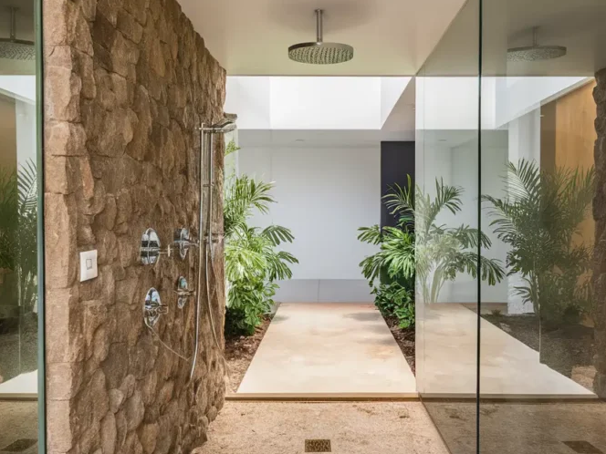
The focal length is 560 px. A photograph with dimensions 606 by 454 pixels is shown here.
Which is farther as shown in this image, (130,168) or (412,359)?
(412,359)

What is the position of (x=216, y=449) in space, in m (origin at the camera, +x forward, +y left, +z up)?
(2.97, 0.45, -1.18)

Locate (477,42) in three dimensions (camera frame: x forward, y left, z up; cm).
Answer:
(242, -76, 80)

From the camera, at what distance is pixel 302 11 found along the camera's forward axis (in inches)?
111

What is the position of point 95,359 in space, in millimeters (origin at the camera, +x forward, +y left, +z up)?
(1769, 647, -415)

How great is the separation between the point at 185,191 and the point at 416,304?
75.1 inches

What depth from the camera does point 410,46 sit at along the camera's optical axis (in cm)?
332

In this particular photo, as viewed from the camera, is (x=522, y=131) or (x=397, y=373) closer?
(x=522, y=131)

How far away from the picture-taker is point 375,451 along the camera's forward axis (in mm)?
2929

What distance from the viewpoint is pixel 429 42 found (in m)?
3.21

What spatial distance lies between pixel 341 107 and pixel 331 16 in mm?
3399

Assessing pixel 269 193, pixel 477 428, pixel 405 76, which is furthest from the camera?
pixel 269 193

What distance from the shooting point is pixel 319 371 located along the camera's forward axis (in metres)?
4.27

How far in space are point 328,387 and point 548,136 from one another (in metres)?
2.67

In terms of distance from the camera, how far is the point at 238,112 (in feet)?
15.7

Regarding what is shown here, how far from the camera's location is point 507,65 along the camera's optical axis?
2.02 meters

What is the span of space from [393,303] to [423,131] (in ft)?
9.43

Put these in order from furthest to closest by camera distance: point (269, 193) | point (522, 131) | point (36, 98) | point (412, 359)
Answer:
point (269, 193) → point (412, 359) → point (522, 131) → point (36, 98)

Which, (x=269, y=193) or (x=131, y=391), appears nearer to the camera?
(x=131, y=391)

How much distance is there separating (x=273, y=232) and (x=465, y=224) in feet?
10.6

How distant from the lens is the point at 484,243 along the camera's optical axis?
7.69 feet

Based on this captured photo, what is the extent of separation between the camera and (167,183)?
2565mm

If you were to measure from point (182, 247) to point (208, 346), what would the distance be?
81 cm
